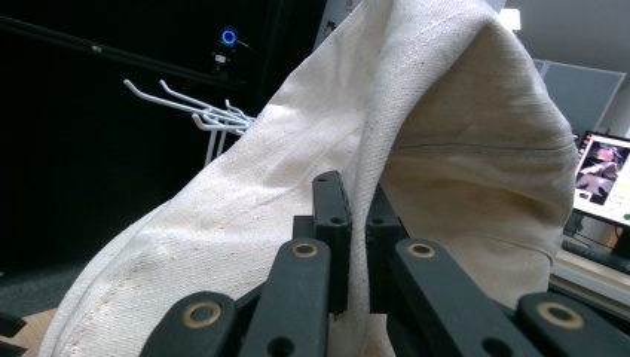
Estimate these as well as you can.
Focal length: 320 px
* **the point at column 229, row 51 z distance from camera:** 1.52 m
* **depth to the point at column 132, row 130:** 1.40 m
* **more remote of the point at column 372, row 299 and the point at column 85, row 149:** The point at column 85, row 149
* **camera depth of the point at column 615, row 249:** 1.49 m
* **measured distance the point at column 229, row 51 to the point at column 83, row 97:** 0.63 m
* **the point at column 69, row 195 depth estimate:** 1.32 m
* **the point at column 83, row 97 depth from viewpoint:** 1.23 m
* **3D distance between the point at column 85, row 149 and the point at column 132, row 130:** 0.19 m
